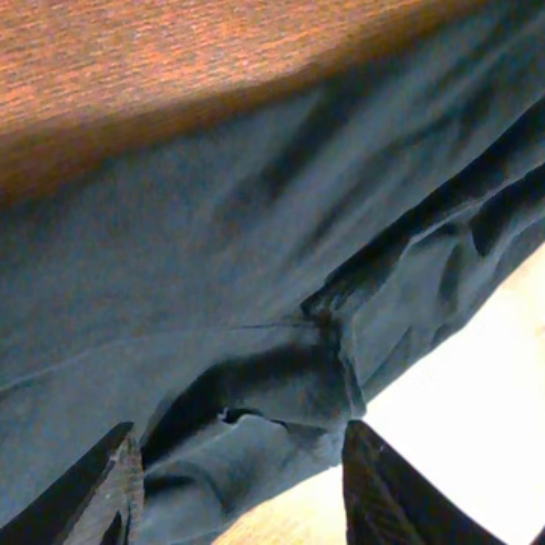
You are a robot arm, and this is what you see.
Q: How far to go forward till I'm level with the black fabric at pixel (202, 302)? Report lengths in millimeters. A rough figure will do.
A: 79
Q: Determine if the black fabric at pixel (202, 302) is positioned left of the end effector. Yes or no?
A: yes
